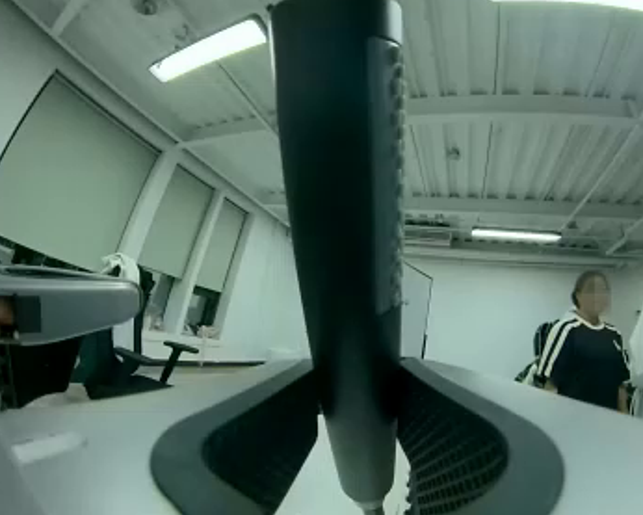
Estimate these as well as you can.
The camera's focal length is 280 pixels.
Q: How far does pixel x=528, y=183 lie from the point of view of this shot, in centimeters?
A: 259
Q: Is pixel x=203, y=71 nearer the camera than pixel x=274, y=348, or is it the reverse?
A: pixel x=203, y=71
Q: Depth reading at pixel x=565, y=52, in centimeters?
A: 113
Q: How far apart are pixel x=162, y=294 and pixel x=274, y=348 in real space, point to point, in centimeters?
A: 244
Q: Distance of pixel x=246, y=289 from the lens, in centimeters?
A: 498
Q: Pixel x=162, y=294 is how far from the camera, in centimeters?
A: 394
